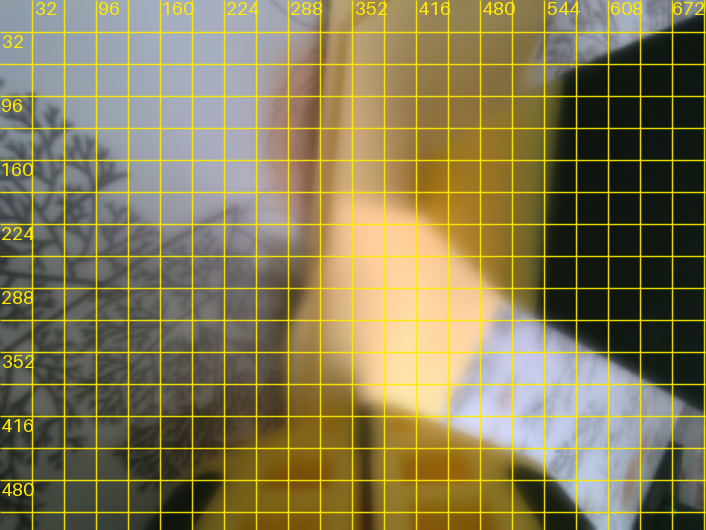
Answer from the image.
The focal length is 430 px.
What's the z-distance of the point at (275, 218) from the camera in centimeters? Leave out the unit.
7.8
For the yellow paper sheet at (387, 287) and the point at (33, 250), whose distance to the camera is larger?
yellow paper sheet at (387, 287)
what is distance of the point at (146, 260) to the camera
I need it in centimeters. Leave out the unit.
6.3
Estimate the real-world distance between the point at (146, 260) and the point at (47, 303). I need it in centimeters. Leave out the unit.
1.3
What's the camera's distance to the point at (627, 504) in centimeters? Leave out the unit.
32.2
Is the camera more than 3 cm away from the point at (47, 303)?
Yes.
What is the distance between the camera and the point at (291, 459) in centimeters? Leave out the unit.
7.0
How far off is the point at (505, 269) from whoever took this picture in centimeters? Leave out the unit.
7.0
